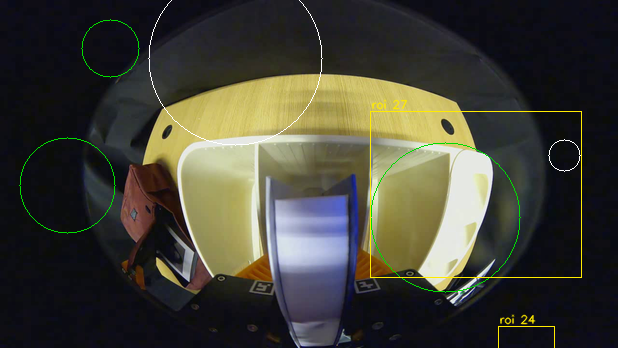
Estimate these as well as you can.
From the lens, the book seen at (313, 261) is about 7 centimetres away.
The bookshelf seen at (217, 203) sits 17 centimetres from the camera.
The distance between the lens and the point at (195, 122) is 31 centimetres.
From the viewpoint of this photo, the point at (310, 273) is 6 centimetres away.
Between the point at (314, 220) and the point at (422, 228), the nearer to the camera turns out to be the point at (314, 220).
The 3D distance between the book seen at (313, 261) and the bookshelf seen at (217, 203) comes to 16 centimetres.
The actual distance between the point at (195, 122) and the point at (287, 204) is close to 43 centimetres.
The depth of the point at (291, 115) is 30 centimetres.
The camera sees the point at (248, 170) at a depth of 19 centimetres.
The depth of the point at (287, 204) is 7 centimetres.
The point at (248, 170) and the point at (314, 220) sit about 15 centimetres from each other.
